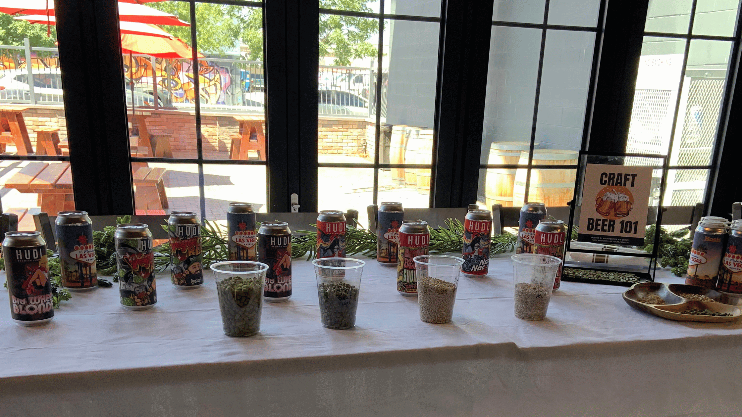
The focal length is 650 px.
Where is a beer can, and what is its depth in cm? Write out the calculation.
Position in the image: (135, 266)
Edges: (131, 223), (139, 309)
Apparent span = √((139 - 131)² + (309 - 223)²) = 86 px
True span ≈ 14.8 cm
Distance from the camera = focal length · true span / apparent span = 650 · 14.8 / 86 = 111.9 cm
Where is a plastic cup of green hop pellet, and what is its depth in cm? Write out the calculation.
Position in the image: (240, 295)
Edges: (238, 260), (242, 336)
Apparent span = √((242 - 238)² + (336 - 260)²) = 76 px
True span ≈ 12.2 cm
Distance from the camera = focal length · true span / apparent span = 650 · 12.2 / 76 = 104.3 cm
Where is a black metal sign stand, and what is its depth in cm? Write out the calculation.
Position in the image: (579, 203)
Edges: (611, 152), (616, 284)
Apparent span = √((616 - 611)² + (284 - 152)²) = 132 px
True span ≈ 28.7 cm
Distance from the camera = focal length · true span / apparent span = 650 · 28.7 / 132 = 141.3 cm
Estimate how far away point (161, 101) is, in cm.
197.1
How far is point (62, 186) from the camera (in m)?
1.942
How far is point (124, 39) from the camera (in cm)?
187.7
